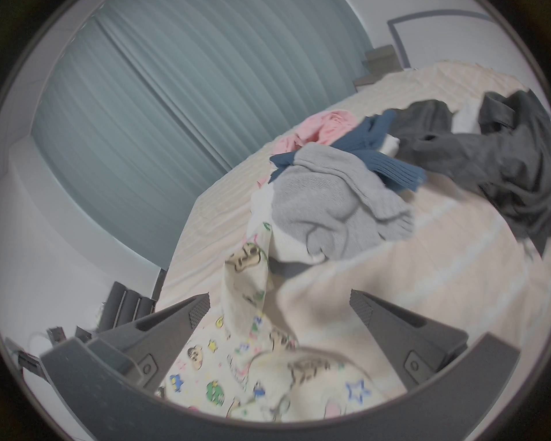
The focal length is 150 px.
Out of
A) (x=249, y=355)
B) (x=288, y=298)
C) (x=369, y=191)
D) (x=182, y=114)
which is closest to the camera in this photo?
(x=249, y=355)

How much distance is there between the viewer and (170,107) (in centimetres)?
76.5

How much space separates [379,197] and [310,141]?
20.1cm

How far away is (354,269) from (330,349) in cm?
10.4

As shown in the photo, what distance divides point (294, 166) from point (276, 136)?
104.7 cm

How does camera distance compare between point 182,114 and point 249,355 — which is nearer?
point 249,355

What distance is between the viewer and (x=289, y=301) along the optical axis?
20.0 cm

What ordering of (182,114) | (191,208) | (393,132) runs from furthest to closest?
(191,208) > (182,114) > (393,132)

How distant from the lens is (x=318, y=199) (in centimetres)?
18.1

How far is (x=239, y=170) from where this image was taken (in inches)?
32.05

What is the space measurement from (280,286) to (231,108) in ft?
3.894

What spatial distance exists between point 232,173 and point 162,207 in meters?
0.957

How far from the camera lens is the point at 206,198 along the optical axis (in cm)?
85.0

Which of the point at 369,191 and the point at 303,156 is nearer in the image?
the point at 369,191

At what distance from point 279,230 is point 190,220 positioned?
757mm

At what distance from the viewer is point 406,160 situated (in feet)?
0.597

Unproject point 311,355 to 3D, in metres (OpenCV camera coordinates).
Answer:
(0.042, 0.158, 0.136)

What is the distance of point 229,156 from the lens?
1.109 m

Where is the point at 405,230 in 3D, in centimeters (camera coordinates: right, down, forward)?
(16.2, 1.2, 14.9)

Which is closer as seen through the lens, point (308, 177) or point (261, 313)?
point (261, 313)

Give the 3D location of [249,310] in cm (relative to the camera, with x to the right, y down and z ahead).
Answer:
(-3.0, 10.2, 15.4)

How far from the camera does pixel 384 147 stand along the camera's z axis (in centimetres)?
20.2

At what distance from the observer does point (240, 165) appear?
89.1 cm
